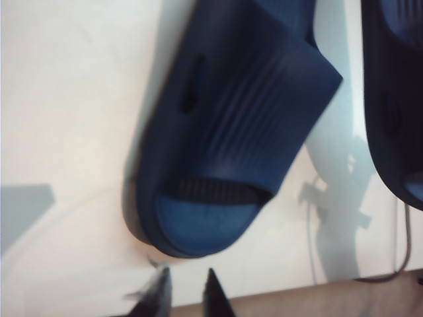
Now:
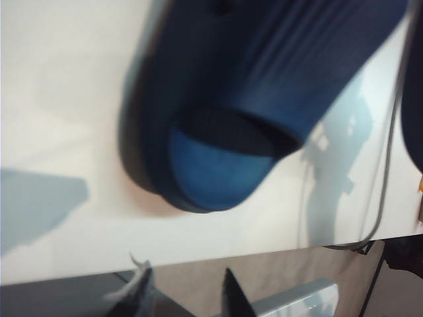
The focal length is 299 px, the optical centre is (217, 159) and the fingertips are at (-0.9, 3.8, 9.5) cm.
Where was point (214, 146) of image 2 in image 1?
[199, 202]
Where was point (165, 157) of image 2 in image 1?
[153, 217]
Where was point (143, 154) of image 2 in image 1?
[138, 215]
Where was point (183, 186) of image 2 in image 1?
[171, 238]
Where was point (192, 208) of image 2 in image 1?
[182, 255]
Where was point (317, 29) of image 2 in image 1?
[254, 112]
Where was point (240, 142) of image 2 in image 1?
[224, 196]
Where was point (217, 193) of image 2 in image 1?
[205, 240]
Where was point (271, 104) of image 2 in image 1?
[230, 169]
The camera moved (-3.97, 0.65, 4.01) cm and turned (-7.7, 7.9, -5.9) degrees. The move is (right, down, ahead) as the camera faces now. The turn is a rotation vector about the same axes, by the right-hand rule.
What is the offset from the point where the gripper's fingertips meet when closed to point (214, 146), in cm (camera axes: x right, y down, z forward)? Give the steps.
Match in image 1: (199, 202)
Lens distortion: small
With the camera's turn undone = (199, 202) rotated by (7.7, -7.9, 5.9) degrees = (155, 158)
Disparity in x = 155 - 214 = -59 px
Pixels from centre = 155 - 217 = -62 px
Depth = (focal length · move right - pixels from centre · move ahead) / disparity = (299 · (-3.97) - (-62) · 4.01) / (-59) = (-1187.03 - (-248.62)) / (-59) = -938.41 / (-59) = 15.9 cm
Right of the camera = (x - centre x) · depth / focal length = (214 - 217) · 15.9 / 299 = -0.2 cm
Down from the camera = (y - centre y) · depth / focal length = (146 - 159) · 15.9 / 299 = -0.7 cm
Offset = (right, down, depth) - fingertips = (-0.2, -0.7, 15.9) - (-0.9, 3.8, 9.5) = (0.7, -4.5, 6.4) cm
Is that point where the fingertips would close? no
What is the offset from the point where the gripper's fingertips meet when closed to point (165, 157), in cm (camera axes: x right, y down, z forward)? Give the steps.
Match in image 1: (153, 217)
Lens distortion: small
With the camera's turn undone = (153, 217) rotated by (7.7, -7.9, 5.9) degrees = (106, 168)
Disparity in x = 106 - 165 = -59 px
Pixels from centre = 106 - 217 = -111 px
Depth = (focal length · move right - pixels from centre · move ahead) / disparity = (299 · (-3.97) - (-111) · 4.01) / (-59) = (-1187.03 - (-445.11)) / (-59) = -741.92 / (-59) = 12.6 cm
Right of the camera = (x - centre x) · depth / focal length = (165 - 217) · 12.6 / 299 = -2.2 cm
Down from the camera = (y - centre y) · depth / focal length = (157 - 159) · 12.6 / 299 = -0.1 cm
Offset = (right, down, depth) - fingertips = (-2.2, -0.1, 12.6) - (-0.9, 3.8, 9.5) = (-1.3, -3.9, 3.1) cm
Is that point where the fingertips would close? no
